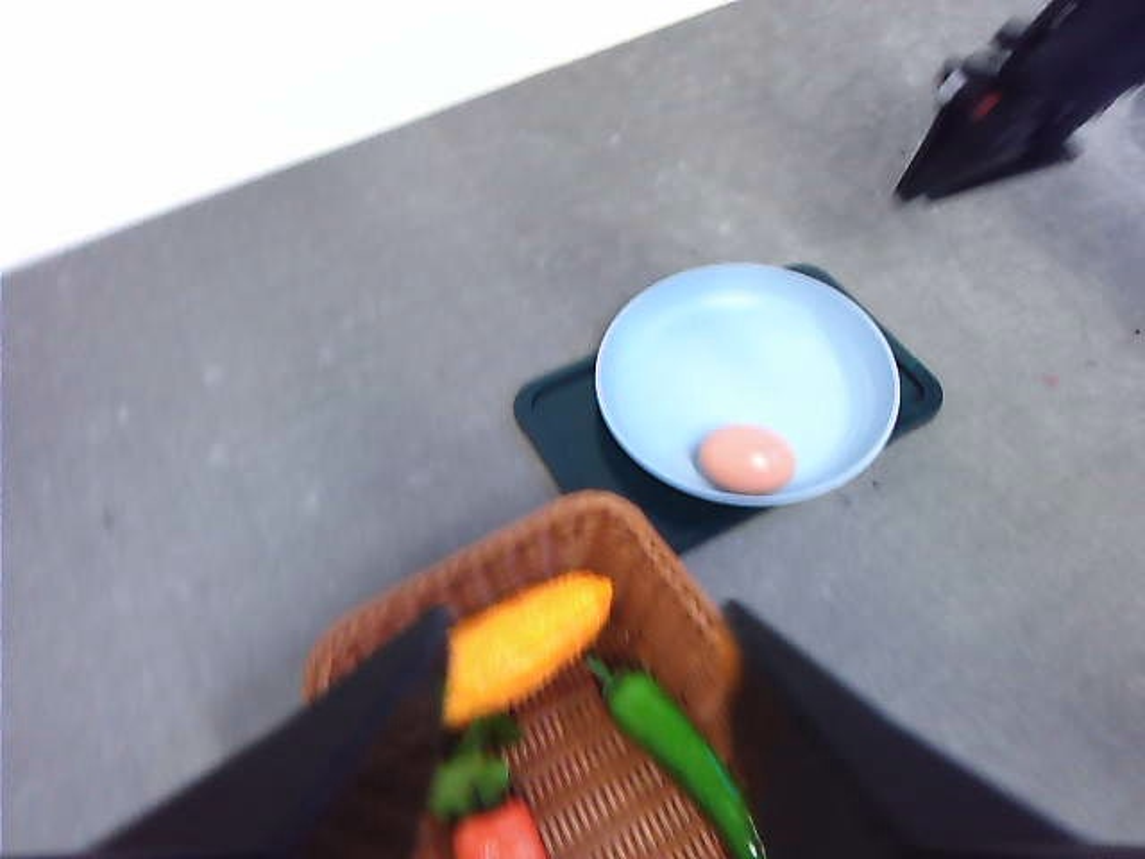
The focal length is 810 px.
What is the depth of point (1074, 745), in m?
0.446
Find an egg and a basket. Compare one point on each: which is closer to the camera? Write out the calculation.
Egg: pixel (746, 459), depth ≈ 50.6 cm
Basket: pixel (653, 593), depth ≈ 45.0 cm
Depths: 45.0 < 50.6
Closer: basket
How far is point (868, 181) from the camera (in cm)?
73.1
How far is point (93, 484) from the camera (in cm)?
56.0
